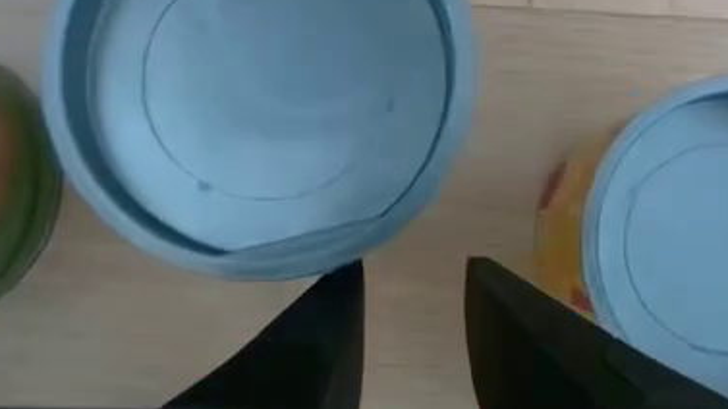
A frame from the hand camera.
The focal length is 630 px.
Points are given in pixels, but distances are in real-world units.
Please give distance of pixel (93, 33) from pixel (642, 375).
8.9cm.

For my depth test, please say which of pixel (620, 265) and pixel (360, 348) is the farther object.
Pixel (620, 265).

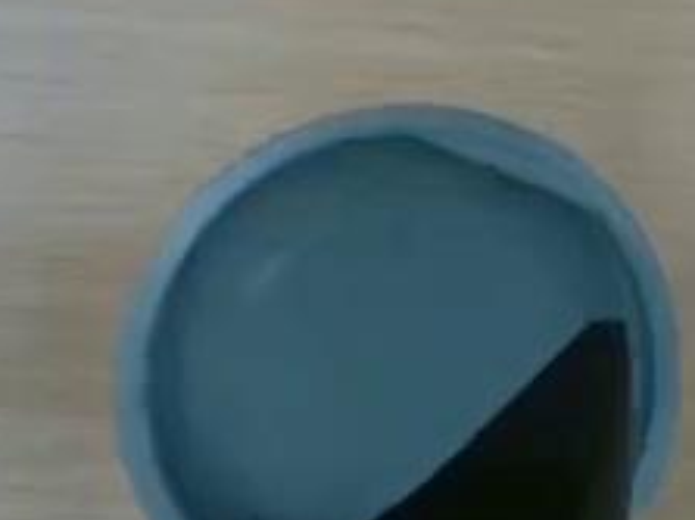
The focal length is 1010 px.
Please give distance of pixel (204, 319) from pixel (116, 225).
1.8cm.

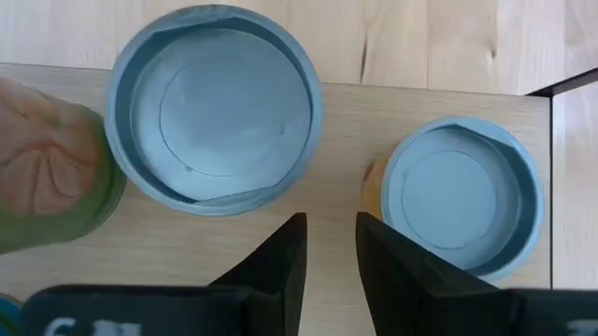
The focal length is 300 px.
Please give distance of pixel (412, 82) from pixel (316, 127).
13.2cm.

